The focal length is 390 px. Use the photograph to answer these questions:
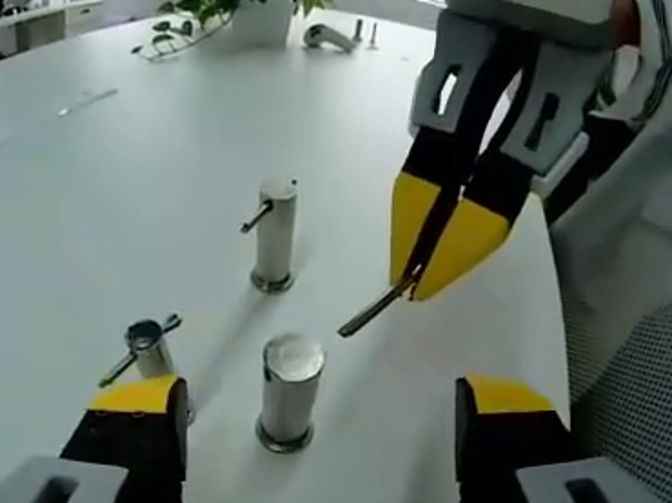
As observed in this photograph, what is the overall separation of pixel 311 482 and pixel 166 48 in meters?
0.809

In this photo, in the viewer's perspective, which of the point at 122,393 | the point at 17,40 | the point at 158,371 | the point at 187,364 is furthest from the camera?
the point at 17,40

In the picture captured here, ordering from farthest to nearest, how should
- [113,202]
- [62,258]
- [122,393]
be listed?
[113,202] → [62,258] → [122,393]

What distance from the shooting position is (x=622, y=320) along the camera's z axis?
0.217m

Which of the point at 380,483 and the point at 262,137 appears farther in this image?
the point at 262,137

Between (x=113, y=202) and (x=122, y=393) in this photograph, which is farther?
(x=113, y=202)

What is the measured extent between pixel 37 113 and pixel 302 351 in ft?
1.662

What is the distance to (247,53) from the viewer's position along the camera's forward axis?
2.248 ft

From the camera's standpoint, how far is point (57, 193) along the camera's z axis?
0.849 feet

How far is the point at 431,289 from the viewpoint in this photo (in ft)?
0.485

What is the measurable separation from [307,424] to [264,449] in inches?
1.00

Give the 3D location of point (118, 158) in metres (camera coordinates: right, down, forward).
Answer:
(-0.203, -0.083, 0.313)

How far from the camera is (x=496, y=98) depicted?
157mm

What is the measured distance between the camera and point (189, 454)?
0.142m

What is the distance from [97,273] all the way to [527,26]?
0.266 meters

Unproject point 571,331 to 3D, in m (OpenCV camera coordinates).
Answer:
(0.180, 0.065, 0.252)

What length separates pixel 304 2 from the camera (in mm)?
823

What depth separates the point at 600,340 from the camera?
0.225 metres

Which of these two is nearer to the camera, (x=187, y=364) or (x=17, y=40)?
(x=187, y=364)

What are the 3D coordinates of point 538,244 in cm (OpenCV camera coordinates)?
(17.8, -0.3, 30.7)

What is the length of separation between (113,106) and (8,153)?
15.9 centimetres

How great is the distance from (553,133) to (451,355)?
5.19 inches

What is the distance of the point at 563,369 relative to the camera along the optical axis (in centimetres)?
20.4
